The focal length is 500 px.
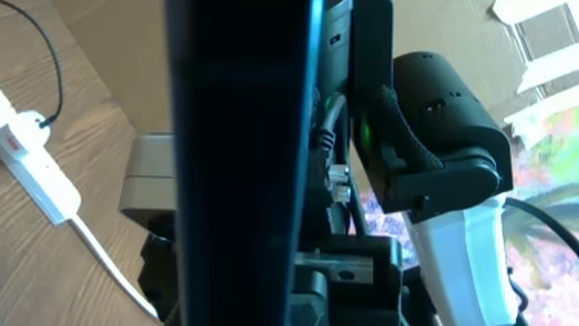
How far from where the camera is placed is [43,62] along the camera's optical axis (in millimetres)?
794

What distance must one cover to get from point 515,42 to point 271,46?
105.9cm

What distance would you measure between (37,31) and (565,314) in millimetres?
1296

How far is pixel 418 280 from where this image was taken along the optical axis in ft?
1.240

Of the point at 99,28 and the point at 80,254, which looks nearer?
the point at 80,254

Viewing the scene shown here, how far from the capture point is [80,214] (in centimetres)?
70.9

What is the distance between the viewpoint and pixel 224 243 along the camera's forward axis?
0.053 metres

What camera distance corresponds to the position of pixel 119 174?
86.8 centimetres

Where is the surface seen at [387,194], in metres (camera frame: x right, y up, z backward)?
(0.049, -0.016, -0.261)

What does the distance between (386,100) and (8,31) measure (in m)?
0.714

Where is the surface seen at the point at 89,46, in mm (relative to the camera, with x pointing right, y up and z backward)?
(-403, 234, -961)

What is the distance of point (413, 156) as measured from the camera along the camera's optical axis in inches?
10.03

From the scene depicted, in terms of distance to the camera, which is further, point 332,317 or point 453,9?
point 453,9

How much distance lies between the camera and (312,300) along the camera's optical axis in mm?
177

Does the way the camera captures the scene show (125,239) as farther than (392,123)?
Yes

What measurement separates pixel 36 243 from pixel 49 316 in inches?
3.61

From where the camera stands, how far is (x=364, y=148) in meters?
0.267

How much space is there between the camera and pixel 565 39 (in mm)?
988

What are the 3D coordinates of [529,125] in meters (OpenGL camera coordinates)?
(0.479, 0.077, -1.056)

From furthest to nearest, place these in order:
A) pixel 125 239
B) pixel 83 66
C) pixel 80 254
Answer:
pixel 83 66 > pixel 125 239 > pixel 80 254

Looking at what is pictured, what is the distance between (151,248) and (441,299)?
0.236 meters

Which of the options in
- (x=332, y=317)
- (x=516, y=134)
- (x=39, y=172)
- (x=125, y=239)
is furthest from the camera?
(x=516, y=134)

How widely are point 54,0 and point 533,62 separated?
94.0 cm
